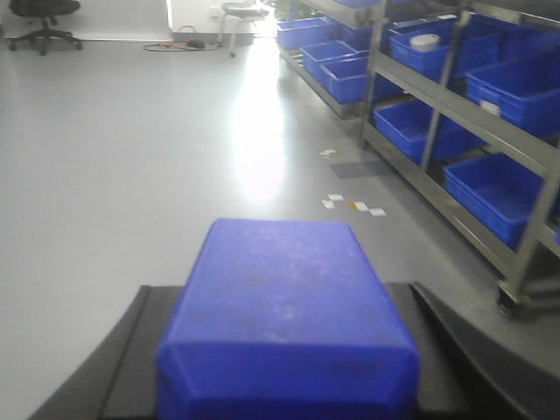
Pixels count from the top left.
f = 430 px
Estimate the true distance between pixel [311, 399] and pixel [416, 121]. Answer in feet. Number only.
8.3
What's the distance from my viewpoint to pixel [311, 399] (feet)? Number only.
0.2
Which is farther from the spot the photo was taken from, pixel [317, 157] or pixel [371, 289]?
pixel [317, 157]
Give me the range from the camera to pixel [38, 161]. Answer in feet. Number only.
7.4
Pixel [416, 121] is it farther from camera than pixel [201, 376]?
Yes
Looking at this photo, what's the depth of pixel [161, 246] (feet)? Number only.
5.7
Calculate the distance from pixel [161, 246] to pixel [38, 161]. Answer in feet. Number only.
3.3
